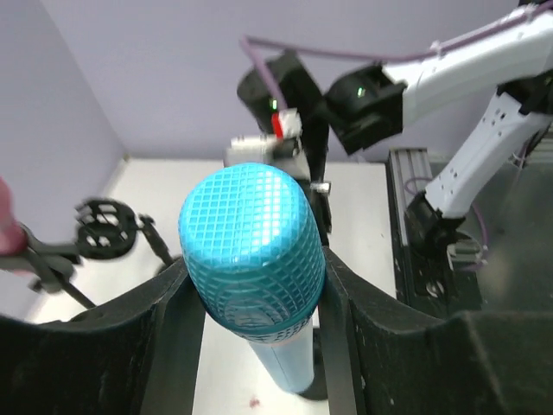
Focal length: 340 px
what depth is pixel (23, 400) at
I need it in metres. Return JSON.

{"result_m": 0.043}

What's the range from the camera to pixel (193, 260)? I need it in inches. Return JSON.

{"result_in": 3.6}

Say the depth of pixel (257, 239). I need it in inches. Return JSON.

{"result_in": 3.4}

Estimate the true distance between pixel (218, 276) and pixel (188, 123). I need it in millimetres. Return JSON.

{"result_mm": 874}

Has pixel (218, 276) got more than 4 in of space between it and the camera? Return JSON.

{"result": false}

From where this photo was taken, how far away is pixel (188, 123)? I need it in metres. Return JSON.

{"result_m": 0.894}

